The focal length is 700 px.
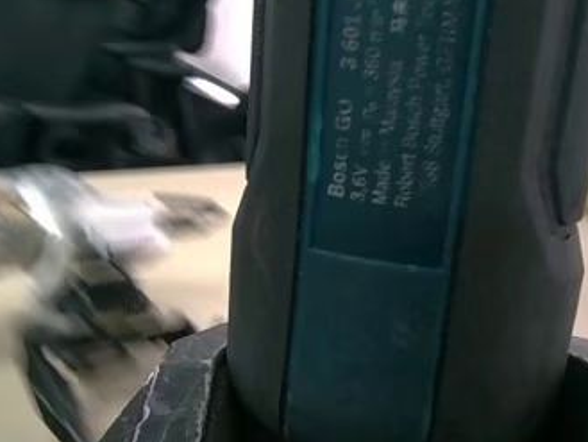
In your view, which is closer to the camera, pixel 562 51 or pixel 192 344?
pixel 562 51

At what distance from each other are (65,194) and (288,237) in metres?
0.38

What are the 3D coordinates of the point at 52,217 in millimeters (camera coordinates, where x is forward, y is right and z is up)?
(402, -134, 1)

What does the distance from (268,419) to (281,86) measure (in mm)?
33

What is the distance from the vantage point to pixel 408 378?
0.206ft

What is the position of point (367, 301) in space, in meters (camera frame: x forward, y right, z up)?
(0.062, 0.007, -0.007)

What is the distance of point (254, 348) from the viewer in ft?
0.23

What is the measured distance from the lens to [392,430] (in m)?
0.07

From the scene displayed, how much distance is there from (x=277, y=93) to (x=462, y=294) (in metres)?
0.02

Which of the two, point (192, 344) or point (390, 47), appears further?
point (192, 344)

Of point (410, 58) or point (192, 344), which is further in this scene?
point (192, 344)

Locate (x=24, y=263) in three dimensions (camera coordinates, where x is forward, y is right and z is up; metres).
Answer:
(0.397, -0.148, -0.024)

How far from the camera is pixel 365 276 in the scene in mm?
62

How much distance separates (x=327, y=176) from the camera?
61mm

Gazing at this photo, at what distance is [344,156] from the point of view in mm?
61

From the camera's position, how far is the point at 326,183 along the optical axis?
6.2 cm

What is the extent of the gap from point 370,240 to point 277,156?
1.1cm

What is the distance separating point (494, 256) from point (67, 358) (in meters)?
0.36

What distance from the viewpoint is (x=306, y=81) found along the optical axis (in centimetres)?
6.1

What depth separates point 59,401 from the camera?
345mm
